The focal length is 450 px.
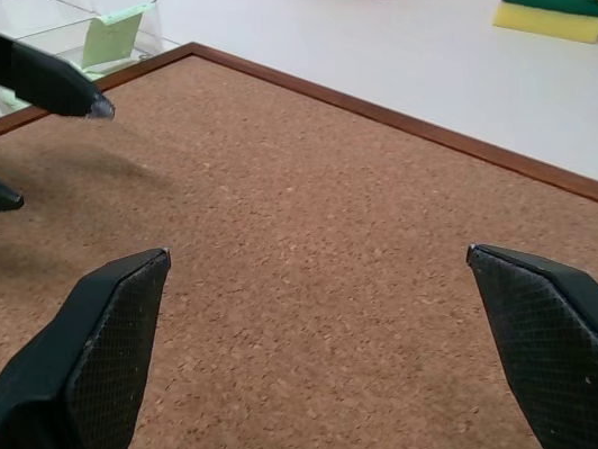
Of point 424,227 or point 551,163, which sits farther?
point 551,163

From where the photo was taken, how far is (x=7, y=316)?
17.4cm

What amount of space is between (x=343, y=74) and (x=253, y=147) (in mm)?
148

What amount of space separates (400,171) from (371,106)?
77 millimetres

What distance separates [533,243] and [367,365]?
0.366 ft

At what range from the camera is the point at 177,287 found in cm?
18.8

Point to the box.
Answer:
(55, 21)

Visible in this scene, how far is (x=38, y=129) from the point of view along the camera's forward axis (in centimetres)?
28.3

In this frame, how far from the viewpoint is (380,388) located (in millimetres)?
159

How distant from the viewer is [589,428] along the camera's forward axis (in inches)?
2.62

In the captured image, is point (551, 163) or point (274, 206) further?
point (551, 163)

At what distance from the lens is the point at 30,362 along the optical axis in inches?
2.32

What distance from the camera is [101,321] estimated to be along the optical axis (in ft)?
0.22

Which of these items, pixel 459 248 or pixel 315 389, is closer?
pixel 315 389

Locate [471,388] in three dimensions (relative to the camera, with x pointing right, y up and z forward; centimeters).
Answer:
(6.2, -5.9, 16.1)

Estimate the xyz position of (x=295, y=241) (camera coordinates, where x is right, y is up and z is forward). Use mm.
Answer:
(-2, -8, 212)

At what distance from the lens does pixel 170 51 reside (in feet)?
1.25

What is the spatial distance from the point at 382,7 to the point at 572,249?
1.330ft
